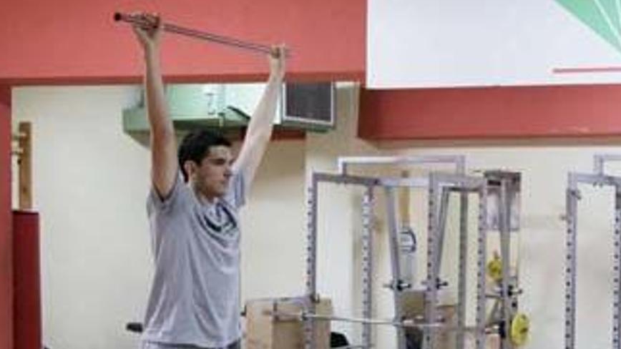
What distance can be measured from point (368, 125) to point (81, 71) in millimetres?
3950

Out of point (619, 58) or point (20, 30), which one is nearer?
point (619, 58)

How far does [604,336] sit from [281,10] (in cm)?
455

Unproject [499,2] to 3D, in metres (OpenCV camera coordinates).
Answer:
(0.62, -0.56, 5.20)

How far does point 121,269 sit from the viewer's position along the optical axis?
10107 millimetres

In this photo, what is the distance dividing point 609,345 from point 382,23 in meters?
4.87

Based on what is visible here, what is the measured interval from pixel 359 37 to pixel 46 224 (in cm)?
396

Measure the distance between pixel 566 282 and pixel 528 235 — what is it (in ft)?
5.93

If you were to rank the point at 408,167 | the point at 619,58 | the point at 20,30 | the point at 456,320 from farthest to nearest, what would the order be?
the point at 408,167 > the point at 456,320 > the point at 20,30 > the point at 619,58

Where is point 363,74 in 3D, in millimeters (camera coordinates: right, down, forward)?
(195, -371, 5902)

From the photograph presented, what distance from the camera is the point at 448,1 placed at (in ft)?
17.4

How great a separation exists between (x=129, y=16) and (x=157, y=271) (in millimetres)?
618

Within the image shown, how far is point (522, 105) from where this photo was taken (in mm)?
9506

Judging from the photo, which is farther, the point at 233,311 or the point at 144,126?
the point at 144,126

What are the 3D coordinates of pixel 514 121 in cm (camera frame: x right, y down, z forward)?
(122, -32, 954)

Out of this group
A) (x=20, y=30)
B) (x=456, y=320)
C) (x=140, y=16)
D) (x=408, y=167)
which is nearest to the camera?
(x=140, y=16)

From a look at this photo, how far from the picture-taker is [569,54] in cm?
498

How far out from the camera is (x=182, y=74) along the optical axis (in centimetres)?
614

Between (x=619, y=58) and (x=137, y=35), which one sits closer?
(x=137, y=35)

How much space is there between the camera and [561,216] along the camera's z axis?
28.1 ft

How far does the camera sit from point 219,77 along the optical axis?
6.14 meters

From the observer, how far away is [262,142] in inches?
180

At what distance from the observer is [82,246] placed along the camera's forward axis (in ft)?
31.5
